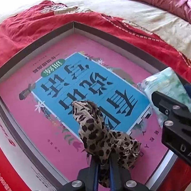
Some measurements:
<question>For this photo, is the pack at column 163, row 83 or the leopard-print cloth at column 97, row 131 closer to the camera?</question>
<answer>leopard-print cloth</answer>
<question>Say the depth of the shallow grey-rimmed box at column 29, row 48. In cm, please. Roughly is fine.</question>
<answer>24</answer>
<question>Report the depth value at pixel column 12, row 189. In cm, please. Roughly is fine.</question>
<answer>7</answer>
